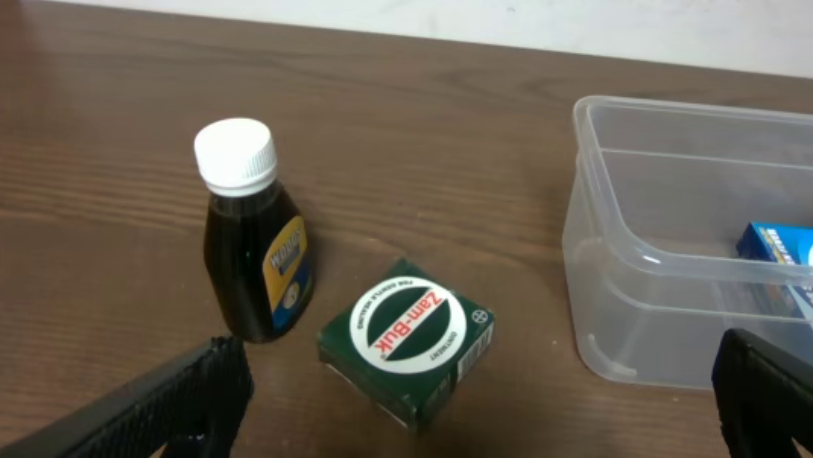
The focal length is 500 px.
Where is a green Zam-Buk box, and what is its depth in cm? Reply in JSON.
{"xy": [403, 343], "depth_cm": 23.1}
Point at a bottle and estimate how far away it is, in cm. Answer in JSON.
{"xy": [256, 239], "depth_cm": 21.5}
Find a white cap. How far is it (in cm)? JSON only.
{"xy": [231, 145], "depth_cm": 20.0}
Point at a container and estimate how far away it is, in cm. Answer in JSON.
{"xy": [695, 169], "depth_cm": 31.0}
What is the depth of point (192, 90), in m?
0.45
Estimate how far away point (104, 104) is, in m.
0.42
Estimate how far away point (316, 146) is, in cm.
39.4
